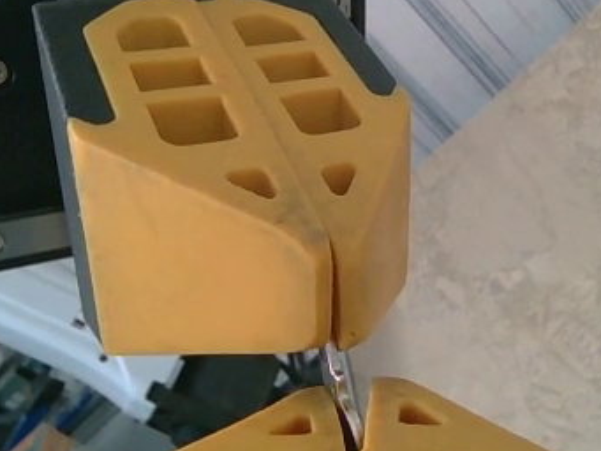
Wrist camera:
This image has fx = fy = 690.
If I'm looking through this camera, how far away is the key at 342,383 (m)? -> 0.092
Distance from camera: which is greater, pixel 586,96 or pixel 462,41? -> pixel 462,41
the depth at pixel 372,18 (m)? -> 0.678
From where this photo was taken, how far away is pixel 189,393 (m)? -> 0.460
